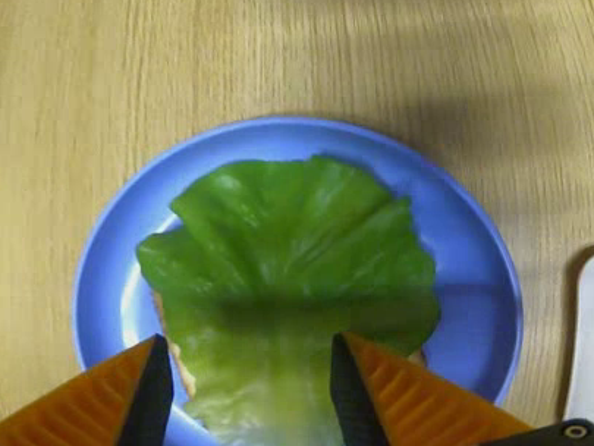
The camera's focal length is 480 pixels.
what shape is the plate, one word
Round

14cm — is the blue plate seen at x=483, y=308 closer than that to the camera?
No.

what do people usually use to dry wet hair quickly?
A hair dryer

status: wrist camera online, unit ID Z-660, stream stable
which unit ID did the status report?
The status gave unit ID Z-660.

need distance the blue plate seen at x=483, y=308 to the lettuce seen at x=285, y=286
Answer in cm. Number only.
8.6

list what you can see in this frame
Lettuce, bread edge, plate, wooden table, gripper fingers, white object at right

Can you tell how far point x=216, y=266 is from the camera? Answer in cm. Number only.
20.7

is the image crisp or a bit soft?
It's a bit soft and blurry, with little fine detail.

